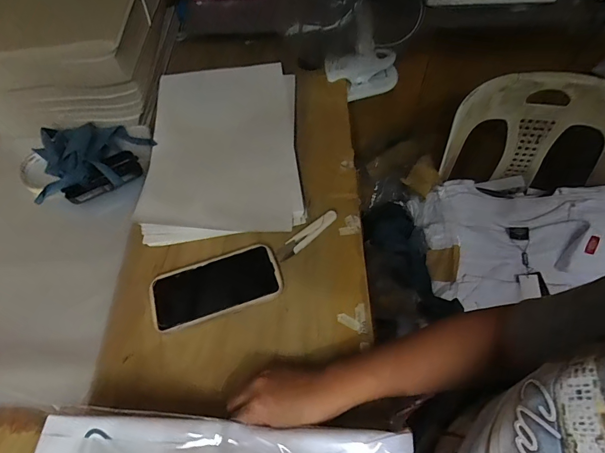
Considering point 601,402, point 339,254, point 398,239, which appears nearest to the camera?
point 601,402

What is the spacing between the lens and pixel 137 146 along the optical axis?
0.604 meters

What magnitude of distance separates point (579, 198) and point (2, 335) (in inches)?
42.60

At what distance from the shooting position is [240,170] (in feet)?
1.759

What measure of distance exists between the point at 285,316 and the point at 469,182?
2.241ft

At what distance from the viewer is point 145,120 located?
24.85 inches

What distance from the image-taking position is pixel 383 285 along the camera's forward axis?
0.730m

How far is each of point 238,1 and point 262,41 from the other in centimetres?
8.4

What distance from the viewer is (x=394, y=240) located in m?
0.800

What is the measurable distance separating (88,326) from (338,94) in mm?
516

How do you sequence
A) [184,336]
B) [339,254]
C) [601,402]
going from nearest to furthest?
[601,402] → [184,336] → [339,254]

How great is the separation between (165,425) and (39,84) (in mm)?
537

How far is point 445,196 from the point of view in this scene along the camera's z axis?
33.99 inches

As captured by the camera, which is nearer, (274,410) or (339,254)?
(274,410)

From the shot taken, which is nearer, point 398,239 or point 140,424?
point 140,424

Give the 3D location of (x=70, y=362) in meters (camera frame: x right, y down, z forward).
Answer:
(-0.268, 0.158, 0.432)

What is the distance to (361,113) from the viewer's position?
116.5 cm

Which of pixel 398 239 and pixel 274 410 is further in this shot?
pixel 398 239

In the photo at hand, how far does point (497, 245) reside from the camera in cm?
86.5

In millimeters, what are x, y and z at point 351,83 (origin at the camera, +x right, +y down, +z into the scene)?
(93, -269, 712)

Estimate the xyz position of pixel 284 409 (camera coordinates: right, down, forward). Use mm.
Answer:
(-17, 170, 342)

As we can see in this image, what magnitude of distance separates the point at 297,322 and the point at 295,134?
0.303 metres

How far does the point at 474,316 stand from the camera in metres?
0.369
